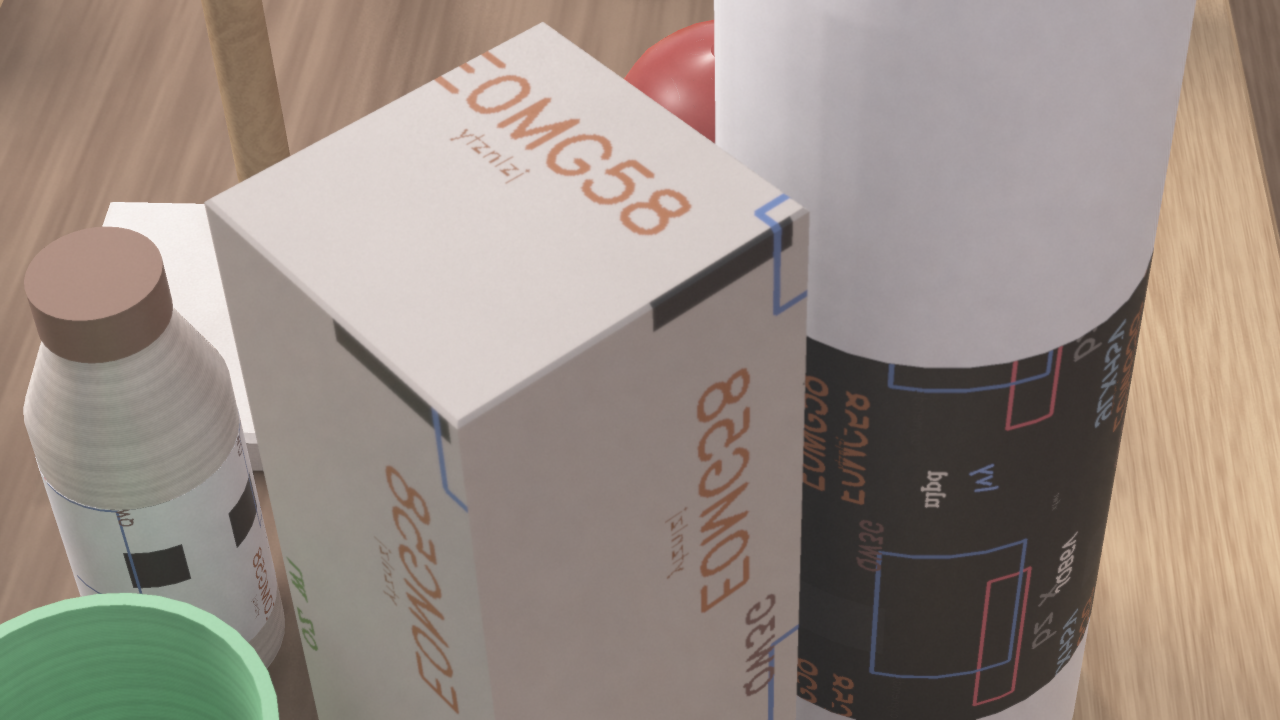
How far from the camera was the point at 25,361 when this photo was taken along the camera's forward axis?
2.174 feet

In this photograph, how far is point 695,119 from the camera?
0.639m

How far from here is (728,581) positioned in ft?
1.393

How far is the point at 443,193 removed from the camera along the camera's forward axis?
0.380 m

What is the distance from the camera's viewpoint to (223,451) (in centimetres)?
52.8

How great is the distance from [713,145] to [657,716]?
0.375 ft

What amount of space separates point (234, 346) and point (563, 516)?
287mm

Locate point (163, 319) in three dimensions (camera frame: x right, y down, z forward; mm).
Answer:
(-105, -9, 504)

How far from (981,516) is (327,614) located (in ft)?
0.434

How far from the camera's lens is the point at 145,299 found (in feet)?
1.623

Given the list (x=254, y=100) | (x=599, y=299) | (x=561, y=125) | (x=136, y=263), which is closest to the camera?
(x=599, y=299)

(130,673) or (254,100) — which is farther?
(254,100)

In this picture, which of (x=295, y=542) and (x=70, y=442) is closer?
(x=295, y=542)

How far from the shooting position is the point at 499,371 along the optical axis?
35.1 cm

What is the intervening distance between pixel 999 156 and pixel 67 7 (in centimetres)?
47.2

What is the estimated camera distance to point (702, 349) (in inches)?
14.82

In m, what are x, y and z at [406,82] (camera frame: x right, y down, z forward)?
(-0.076, -0.090, 0.748)
